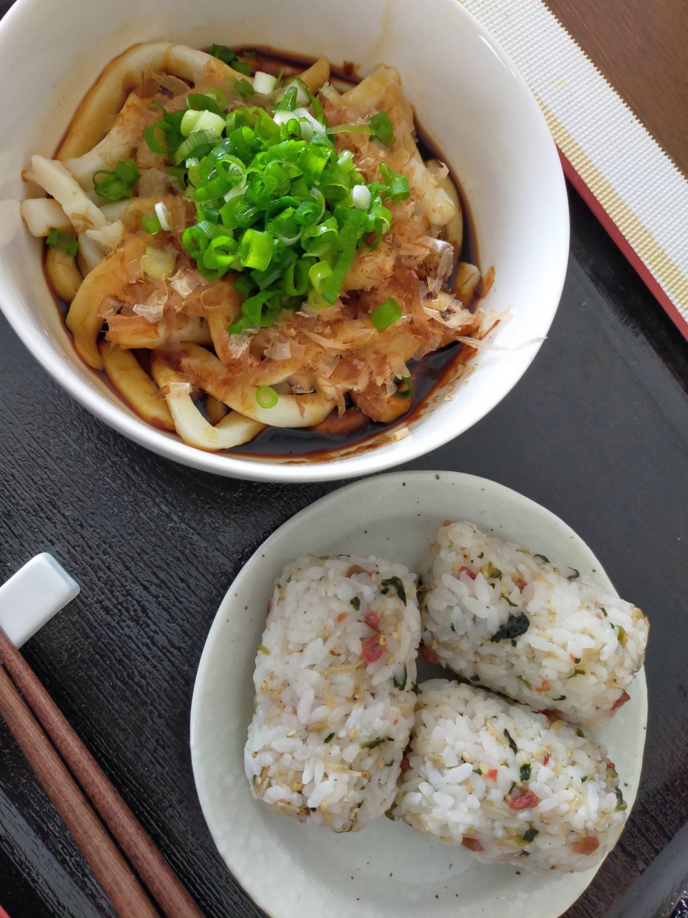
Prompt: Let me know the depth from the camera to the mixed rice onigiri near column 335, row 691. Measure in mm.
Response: 254 millimetres.

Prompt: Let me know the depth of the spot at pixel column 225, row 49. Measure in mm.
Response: 237 millimetres.

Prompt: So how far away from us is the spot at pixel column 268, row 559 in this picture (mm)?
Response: 263 millimetres.

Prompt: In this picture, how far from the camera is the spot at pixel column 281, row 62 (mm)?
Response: 243 millimetres.

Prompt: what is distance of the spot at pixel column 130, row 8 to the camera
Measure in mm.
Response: 223 millimetres.

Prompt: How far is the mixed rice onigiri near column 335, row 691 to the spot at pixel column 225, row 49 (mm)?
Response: 175 millimetres.

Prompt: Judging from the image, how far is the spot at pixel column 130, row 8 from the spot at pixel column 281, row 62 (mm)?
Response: 41 millimetres.

